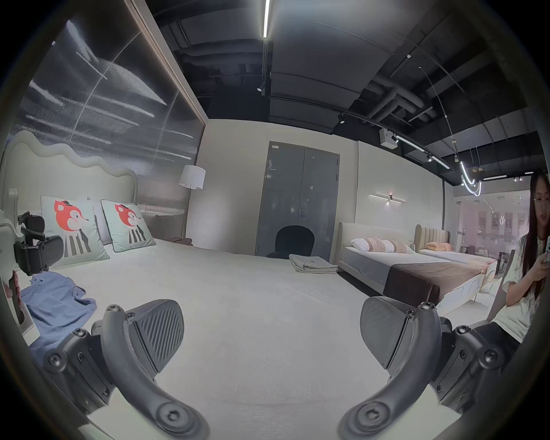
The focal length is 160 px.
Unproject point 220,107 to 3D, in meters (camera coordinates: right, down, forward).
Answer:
(-1.184, -2.463, 2.871)

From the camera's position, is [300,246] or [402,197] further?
[402,197]

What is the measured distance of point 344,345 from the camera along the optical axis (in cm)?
34.6

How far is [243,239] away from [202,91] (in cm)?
363.1

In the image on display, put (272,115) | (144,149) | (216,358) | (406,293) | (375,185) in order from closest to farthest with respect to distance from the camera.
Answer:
(216,358) → (406,293) → (144,149) → (272,115) → (375,185)

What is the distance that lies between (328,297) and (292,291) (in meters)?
0.173

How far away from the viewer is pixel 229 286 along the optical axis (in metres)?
0.672

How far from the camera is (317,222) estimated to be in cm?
300.7

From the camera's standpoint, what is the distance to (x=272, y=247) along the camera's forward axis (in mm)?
2955

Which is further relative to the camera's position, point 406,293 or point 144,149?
point 144,149

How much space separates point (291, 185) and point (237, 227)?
4.133ft

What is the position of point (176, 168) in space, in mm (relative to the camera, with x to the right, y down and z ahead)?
(-1568, -829, 2208)

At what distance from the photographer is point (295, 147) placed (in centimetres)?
295.6

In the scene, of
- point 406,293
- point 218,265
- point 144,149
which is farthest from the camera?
point 144,149

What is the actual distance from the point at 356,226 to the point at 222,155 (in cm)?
289.3

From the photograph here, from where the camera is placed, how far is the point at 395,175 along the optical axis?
3081mm

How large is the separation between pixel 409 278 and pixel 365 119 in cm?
260.5

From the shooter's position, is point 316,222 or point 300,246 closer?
point 300,246

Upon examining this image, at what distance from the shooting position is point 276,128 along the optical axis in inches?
115.17

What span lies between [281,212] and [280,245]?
3.379 ft

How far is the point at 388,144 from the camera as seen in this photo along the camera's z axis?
297.1 centimetres

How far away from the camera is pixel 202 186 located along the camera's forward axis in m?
2.220

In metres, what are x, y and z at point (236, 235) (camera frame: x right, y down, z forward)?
(-0.698, 0.261, 2.884)
